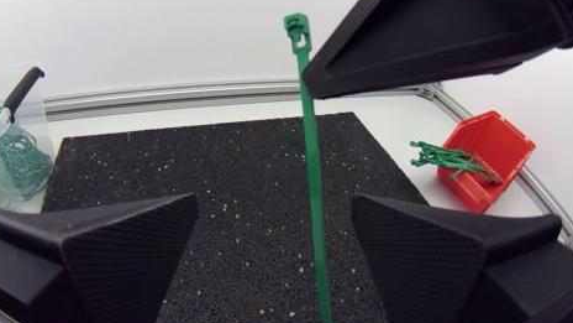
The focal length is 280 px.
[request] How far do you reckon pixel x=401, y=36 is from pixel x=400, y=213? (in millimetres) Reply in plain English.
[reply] distance from pixel x=401, y=36 to pixel x=400, y=213 is roughly 48 mm
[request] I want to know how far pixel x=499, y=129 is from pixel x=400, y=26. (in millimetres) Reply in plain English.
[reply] A string stretched from pixel x=499, y=129 to pixel x=400, y=26 would measure 628 mm.
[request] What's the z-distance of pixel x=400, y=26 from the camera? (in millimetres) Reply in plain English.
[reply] Pixel x=400, y=26 lies at roughly 65 mm from the camera.
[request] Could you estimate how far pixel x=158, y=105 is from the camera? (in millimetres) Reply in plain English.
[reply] Pixel x=158, y=105 appears at a camera distance of 524 mm.
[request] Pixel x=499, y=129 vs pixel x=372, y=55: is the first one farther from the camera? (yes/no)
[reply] yes
